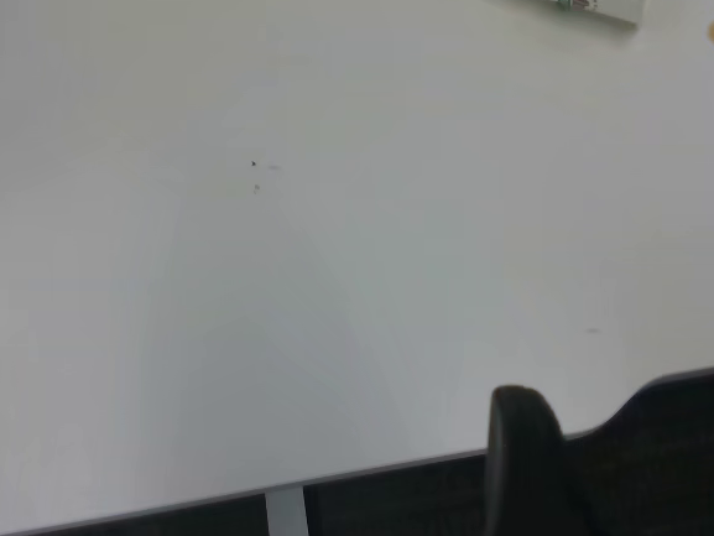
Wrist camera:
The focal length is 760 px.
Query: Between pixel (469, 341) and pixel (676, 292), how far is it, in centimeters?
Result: Around 14.1 cm.
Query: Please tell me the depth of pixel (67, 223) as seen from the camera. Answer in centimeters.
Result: Around 55.2 cm.
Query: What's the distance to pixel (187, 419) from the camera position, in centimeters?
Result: Around 48.5 cm.
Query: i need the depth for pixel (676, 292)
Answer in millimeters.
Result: Around 505 mm.
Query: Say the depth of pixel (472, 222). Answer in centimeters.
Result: Around 53.5 cm.
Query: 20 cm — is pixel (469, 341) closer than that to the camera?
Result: Nope.
